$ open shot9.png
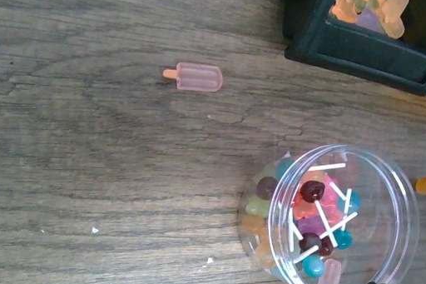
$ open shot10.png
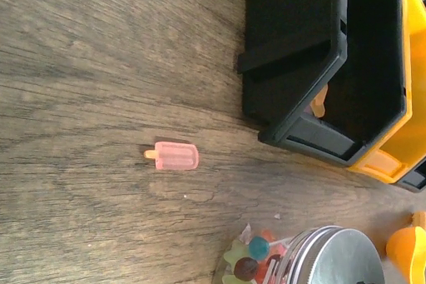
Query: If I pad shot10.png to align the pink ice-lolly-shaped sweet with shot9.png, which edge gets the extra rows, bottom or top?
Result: Bottom.
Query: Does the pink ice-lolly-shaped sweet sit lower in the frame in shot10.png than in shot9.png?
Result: Yes.
